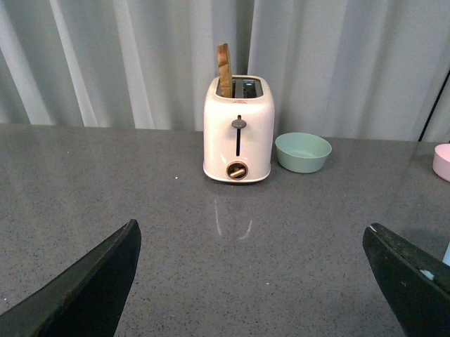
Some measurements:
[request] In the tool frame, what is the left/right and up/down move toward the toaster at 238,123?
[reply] 0.013 m right and 0.087 m down
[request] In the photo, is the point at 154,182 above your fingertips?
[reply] yes
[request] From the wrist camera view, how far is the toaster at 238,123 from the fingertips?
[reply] around 0.361 m
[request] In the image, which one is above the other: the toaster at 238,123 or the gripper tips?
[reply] the toaster at 238,123
